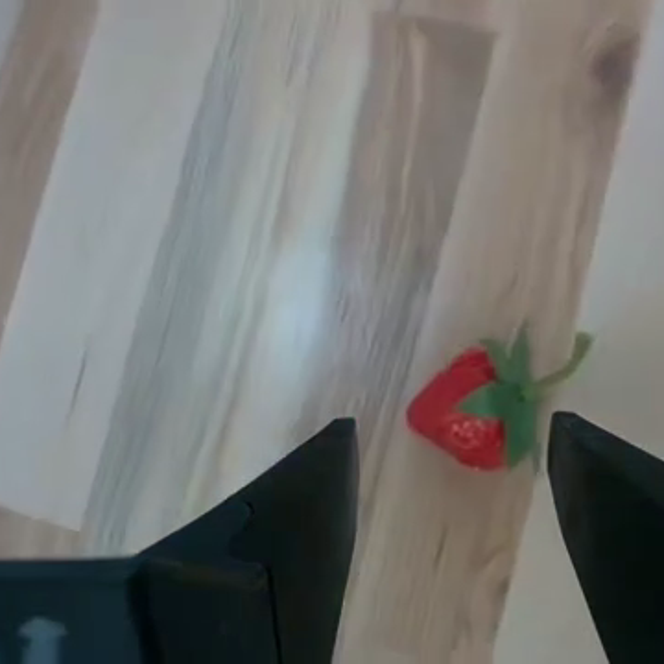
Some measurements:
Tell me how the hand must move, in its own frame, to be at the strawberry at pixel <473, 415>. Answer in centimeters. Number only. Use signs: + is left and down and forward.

(-1, 2, 5)

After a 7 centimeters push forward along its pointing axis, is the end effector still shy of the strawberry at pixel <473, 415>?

No.

